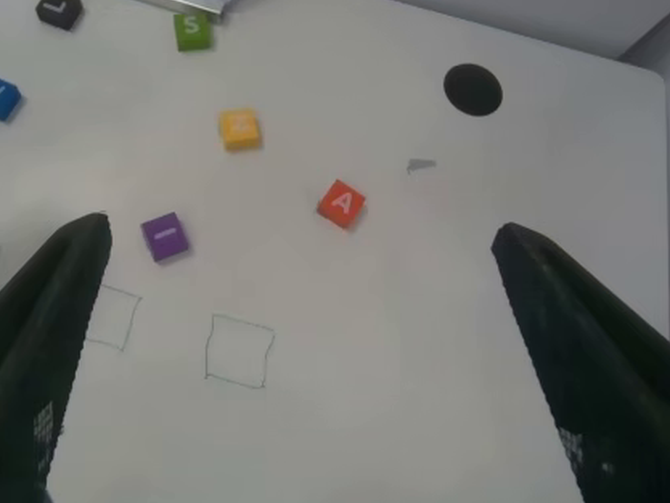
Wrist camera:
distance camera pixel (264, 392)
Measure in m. 0.397 m
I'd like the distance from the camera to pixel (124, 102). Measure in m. 0.440 m
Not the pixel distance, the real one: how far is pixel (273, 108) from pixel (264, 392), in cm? 25.1 cm
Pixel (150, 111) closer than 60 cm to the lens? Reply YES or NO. YES
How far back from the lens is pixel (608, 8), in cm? 54.5 cm
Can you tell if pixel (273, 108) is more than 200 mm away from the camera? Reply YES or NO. YES
